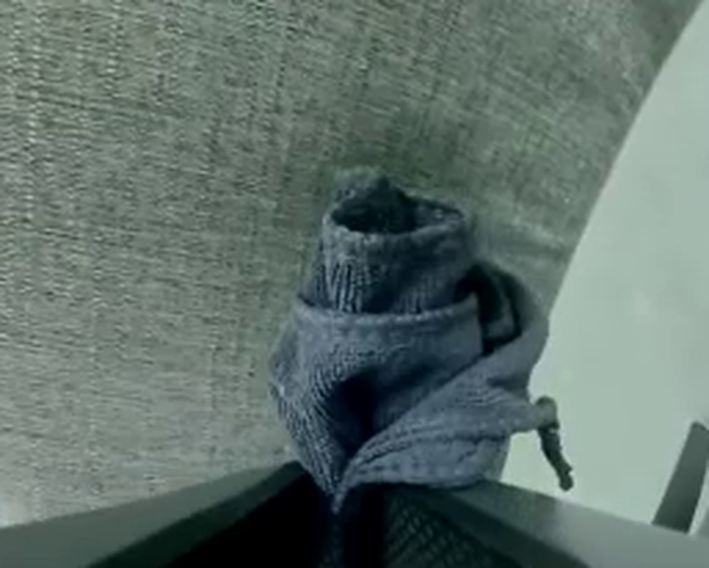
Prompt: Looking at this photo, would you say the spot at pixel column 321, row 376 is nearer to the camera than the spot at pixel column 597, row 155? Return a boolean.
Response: true

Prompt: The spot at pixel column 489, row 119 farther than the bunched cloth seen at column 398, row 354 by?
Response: 20 millimeters

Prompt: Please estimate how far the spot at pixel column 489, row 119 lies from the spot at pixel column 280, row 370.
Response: 80 millimeters

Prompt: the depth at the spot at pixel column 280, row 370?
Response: 87 millimeters

